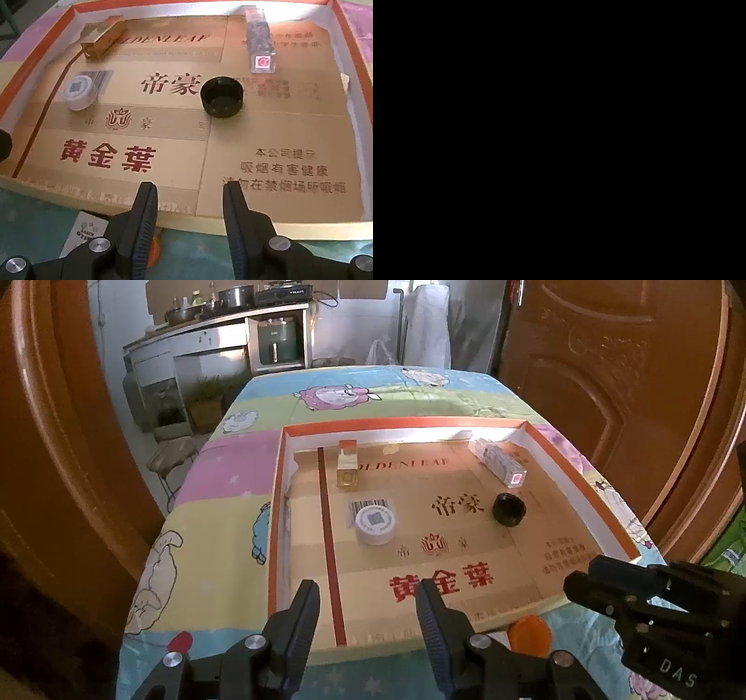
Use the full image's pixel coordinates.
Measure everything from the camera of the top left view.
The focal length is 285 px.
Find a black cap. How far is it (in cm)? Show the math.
Location: (221, 95)
Edges: (200, 97), (242, 97)
Span in the image = 242 - 200 = 42 px
Actual span: about 3.0 cm
Distance from the camera = focal length * actual span / span in the image = 285 * 3.0 / 42 = 20.4 cm
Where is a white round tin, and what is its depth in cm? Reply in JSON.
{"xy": [80, 90], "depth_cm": 22.0}
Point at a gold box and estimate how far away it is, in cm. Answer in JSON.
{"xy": [101, 37], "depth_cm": 26.2}
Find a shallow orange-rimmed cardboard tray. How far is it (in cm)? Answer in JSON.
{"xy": [363, 59], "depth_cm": 17.8}
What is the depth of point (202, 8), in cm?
28.6
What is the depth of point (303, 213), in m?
0.15
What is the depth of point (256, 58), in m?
0.21
